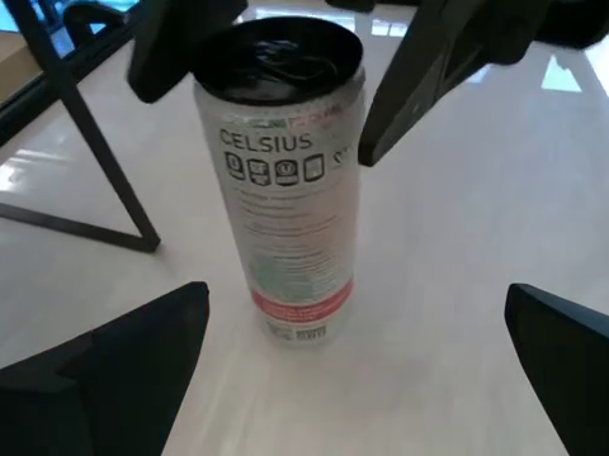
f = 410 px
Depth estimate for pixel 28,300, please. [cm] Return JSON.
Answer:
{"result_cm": 26.0}
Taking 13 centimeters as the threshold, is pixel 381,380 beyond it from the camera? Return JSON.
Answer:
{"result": true}
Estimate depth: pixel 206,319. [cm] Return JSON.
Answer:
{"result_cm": 10.7}
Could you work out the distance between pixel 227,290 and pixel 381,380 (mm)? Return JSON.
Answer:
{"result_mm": 107}
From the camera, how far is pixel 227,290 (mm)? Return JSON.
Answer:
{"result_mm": 260}
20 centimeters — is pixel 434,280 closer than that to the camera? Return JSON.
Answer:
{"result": false}
